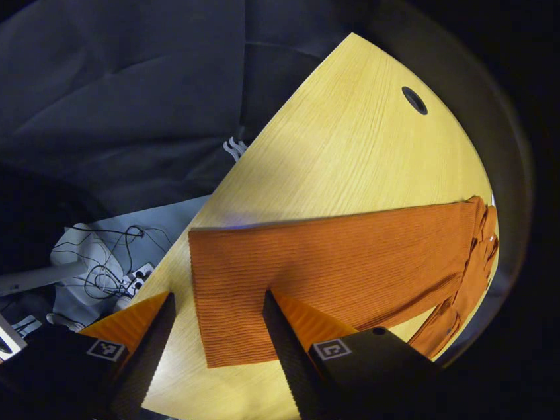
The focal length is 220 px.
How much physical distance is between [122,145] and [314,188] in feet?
1.934

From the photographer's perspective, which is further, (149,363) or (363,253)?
(363,253)

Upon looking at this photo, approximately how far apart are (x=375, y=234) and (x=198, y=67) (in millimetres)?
462

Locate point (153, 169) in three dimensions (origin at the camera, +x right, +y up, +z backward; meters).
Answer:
(-0.432, 0.165, -0.629)

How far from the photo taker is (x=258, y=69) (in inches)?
16.03

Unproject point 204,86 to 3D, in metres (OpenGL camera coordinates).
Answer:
(-0.153, 0.331, -0.393)

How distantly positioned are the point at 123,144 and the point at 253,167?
0.550m

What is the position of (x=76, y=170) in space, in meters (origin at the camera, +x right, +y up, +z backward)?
(-0.639, 0.153, -0.432)

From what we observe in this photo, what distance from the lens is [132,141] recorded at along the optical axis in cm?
46.5

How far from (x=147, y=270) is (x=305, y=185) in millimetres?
765

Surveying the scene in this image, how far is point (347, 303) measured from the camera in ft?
0.540

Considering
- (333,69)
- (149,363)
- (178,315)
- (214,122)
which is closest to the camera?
(149,363)

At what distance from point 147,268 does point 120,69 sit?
750mm

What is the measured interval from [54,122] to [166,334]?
1.753 feet

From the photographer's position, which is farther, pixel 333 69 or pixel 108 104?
pixel 108 104

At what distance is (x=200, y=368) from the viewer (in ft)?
0.414

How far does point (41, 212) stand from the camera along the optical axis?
1.395ft

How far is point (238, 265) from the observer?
0.136 meters

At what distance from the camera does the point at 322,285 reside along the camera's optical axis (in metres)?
0.156

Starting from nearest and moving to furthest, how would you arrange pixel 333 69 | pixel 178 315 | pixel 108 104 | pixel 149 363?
pixel 149 363, pixel 178 315, pixel 333 69, pixel 108 104

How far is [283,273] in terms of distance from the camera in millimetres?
146

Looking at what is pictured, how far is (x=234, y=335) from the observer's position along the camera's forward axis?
13.4 centimetres

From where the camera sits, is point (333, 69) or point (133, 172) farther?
point (133, 172)
